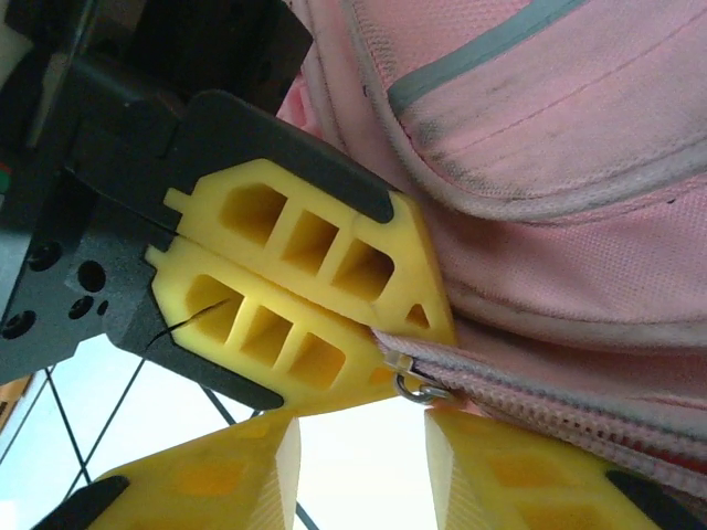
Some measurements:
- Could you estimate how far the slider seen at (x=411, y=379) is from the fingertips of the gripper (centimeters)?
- 1.6cm.
